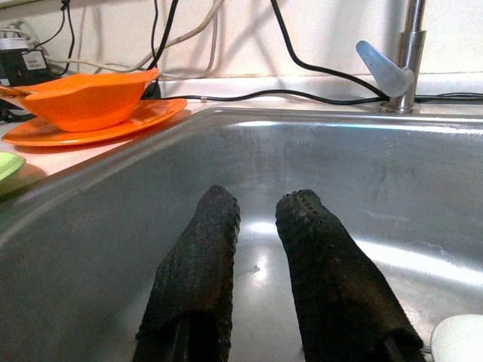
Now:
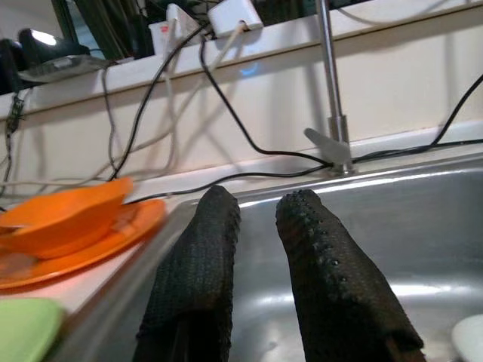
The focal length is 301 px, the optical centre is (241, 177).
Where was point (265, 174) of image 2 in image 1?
[307, 95]
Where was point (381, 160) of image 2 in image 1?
[459, 104]
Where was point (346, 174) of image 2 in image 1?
[401, 112]
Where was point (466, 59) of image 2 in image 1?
out of view
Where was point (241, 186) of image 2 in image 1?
[278, 104]
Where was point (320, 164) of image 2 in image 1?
[375, 96]
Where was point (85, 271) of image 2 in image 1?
[85, 148]
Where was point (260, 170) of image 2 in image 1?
[304, 89]
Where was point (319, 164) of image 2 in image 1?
[374, 95]
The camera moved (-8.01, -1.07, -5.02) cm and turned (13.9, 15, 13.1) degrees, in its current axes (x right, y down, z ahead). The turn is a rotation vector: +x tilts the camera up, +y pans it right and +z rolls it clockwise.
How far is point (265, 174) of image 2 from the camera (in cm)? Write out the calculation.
Match in image 1: (307, 95)
Lens distortion: small
With the camera's turn undone = (307, 95) rotated by (-13.9, -15, -13.1) degrees = (215, 167)
Shift in x = 215 − 265 = -50 px
Pixels from centre = 215 − 241 = -26 px
Depth = (focal length × move right − pixels from centre × move ahead) ÷ shift = (301 × (-8.01) − (-26) × (-5.02)) ÷ (-50) = (-2411.01 − 130.52) ÷ (-50) = -2541.53 ÷ (-50) = 50.8 cm
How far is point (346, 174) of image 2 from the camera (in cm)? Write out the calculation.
Match in image 1: (401, 112)
Lens distortion: small
With the camera's turn undone = (401, 112) rotated by (-13.9, -15, -13.1) degrees = (299, 166)
Shift in x = 299 − 346 = -47 px
Pixels from centre = 299 − 241 = 58 px
Depth = (focal length × move right − pixels from centre × move ahead) ÷ shift = (301 × (-8.01) − 58 × (-5.02)) ÷ (-47) = (-2411.01 − (-291.16)) ÷ (-47) = -2119.85 ÷ (-47) = 45.1 cm
